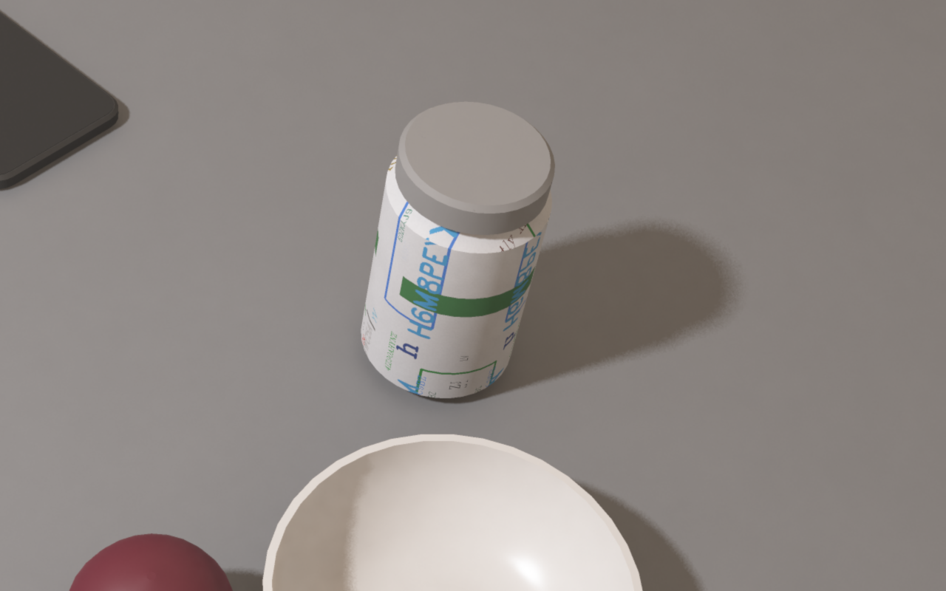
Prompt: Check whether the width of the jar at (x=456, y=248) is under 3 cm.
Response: no

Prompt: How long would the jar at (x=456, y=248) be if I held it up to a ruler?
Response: 11.9 cm

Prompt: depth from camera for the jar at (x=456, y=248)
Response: 57.4 cm

